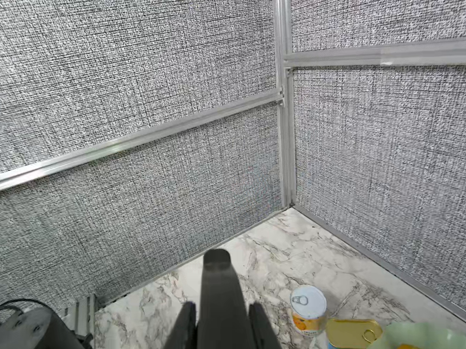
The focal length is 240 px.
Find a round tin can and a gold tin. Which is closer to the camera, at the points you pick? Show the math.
Round tin can: pixel (308, 300), depth ~ 50.2 cm
Gold tin: pixel (350, 335), depth ~ 44.6 cm
Compare the depths: 44.6 < 50.2
Closer: gold tin
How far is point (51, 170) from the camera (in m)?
0.54
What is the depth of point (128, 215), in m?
0.68
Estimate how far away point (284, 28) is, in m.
0.67
